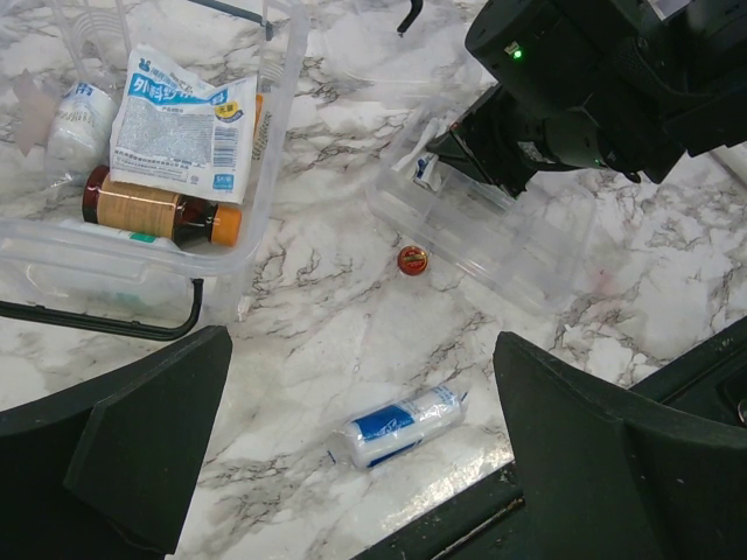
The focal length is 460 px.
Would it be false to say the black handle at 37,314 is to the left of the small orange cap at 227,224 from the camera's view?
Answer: No.
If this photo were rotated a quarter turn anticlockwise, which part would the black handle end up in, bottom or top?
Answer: Bottom.
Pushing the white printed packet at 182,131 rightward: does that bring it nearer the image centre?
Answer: Yes.
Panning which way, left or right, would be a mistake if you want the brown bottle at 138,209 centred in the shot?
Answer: Right.
